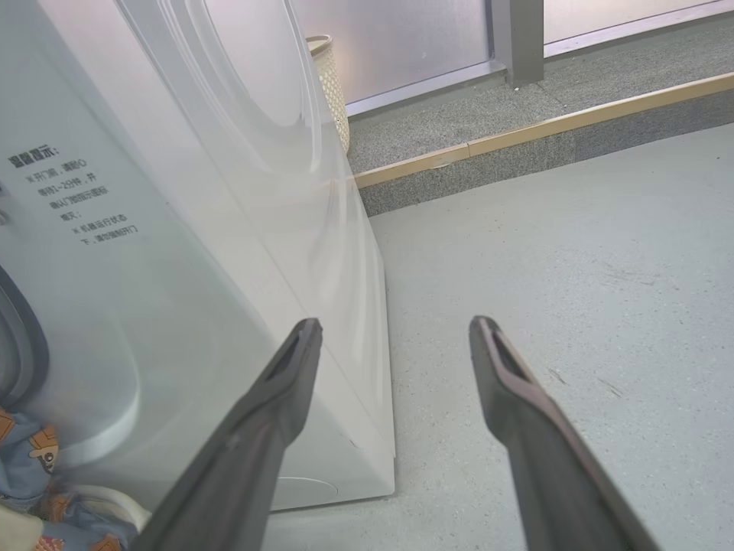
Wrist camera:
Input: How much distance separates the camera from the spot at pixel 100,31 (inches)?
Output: 5.5 in
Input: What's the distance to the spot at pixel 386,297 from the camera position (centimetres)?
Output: 65.9 cm
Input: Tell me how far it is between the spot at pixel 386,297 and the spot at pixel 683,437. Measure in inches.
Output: 17.3 in
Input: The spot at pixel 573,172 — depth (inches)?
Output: 29.4 in
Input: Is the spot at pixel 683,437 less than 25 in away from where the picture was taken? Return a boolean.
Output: true
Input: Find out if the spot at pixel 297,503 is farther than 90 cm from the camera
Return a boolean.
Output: false
